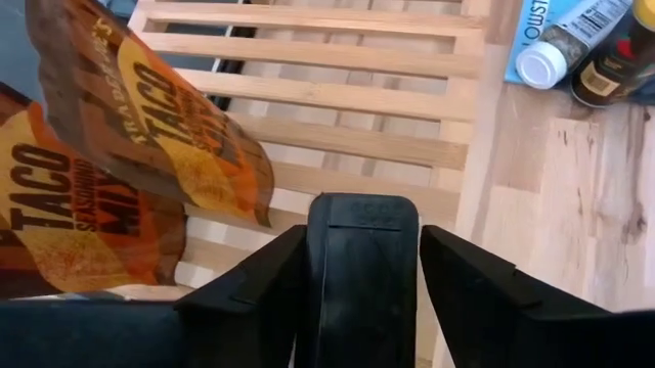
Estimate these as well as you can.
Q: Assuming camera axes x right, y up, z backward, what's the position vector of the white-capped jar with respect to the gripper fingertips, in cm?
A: 18.8, 14.0, -18.9
